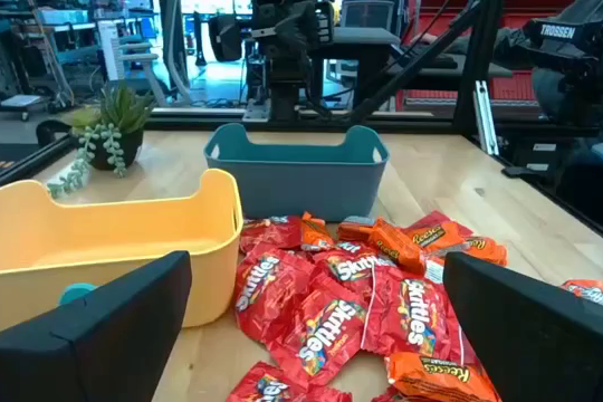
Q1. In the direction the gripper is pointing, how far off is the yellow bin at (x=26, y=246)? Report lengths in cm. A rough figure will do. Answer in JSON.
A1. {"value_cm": 19}

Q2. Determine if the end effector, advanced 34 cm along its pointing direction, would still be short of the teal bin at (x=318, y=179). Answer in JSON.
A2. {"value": false}

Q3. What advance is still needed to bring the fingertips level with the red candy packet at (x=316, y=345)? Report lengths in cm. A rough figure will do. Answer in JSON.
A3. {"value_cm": 11}

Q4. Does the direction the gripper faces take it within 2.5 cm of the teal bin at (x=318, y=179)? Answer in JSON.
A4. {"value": false}

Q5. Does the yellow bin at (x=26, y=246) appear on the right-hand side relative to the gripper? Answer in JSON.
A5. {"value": false}

